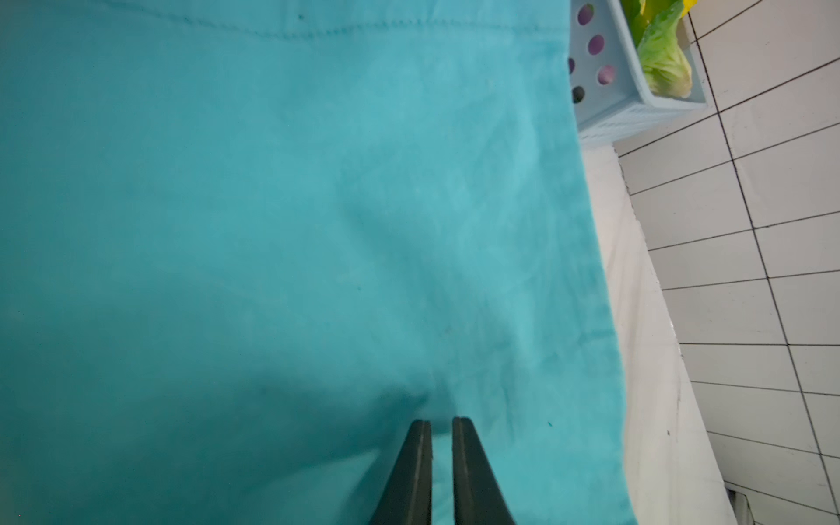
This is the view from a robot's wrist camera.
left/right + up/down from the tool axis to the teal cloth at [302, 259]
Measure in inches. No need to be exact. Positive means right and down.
[-1, -2]

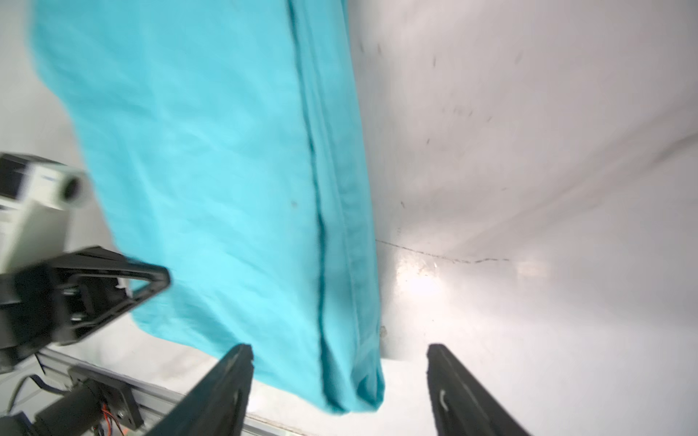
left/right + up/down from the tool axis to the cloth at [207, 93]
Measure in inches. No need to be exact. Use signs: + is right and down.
[-3, -3]

